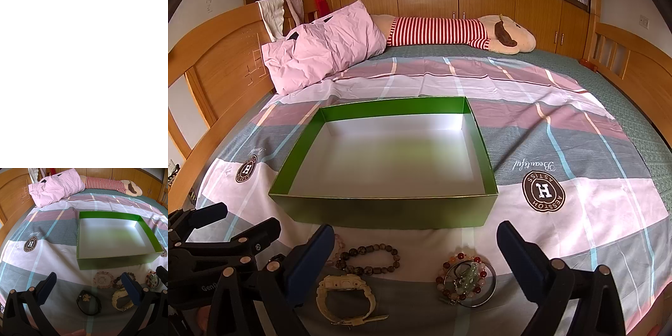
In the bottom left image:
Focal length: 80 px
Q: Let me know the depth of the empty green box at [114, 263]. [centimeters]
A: Maybe 19.4 centimeters.
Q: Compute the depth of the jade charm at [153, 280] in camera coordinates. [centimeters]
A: Looks like 18.1 centimeters.
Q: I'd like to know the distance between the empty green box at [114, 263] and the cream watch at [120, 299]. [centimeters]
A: About 10.8 centimeters.
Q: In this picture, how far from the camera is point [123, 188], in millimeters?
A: Roughly 670 millimeters.
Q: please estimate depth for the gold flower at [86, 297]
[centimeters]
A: It's roughly 18.5 centimeters from the lens.
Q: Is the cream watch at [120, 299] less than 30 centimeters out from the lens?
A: Yes
